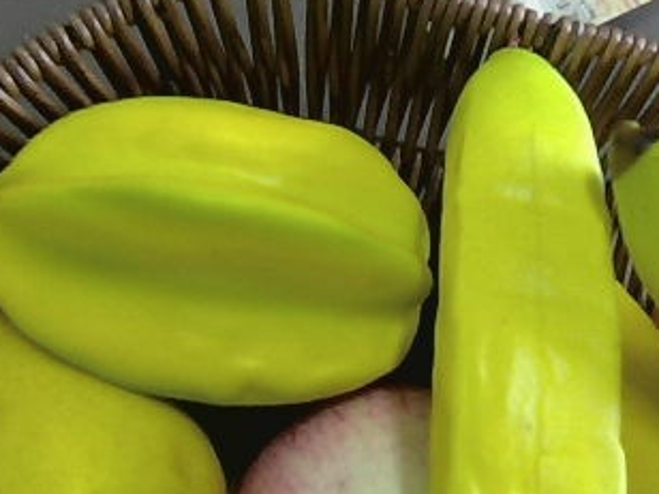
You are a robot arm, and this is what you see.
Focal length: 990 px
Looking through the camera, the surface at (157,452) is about 20.5 centimeters away.
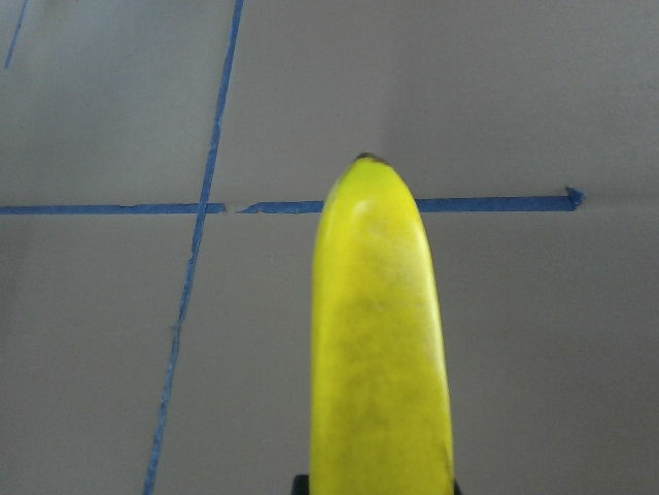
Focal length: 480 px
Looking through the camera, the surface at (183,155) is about 46.6 centimeters away.
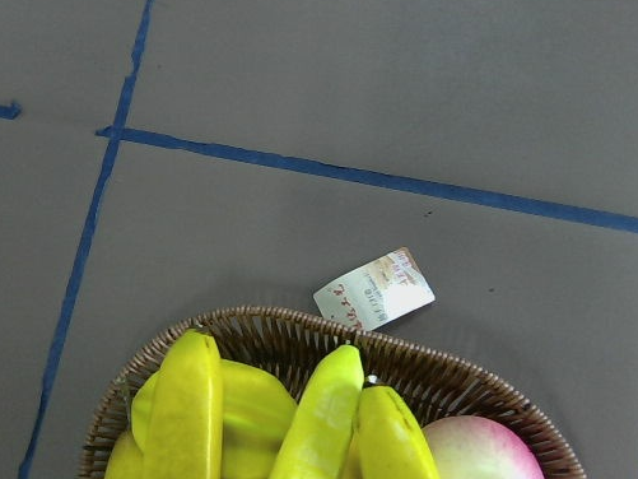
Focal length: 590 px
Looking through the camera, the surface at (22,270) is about 44.4 centimeters away.
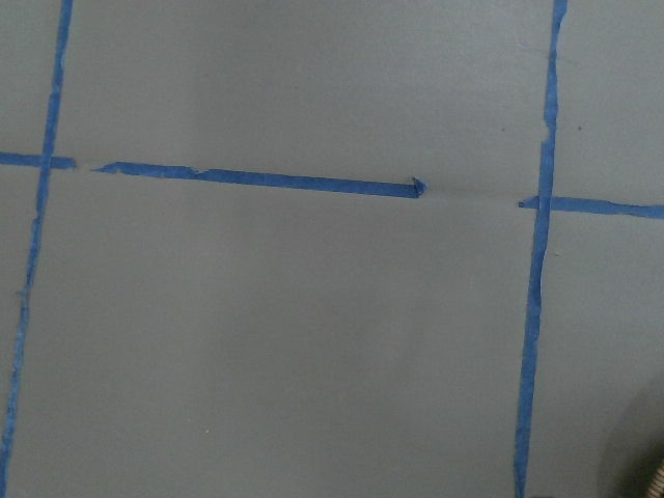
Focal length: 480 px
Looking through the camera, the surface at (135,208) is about 38.5 centimeters away.
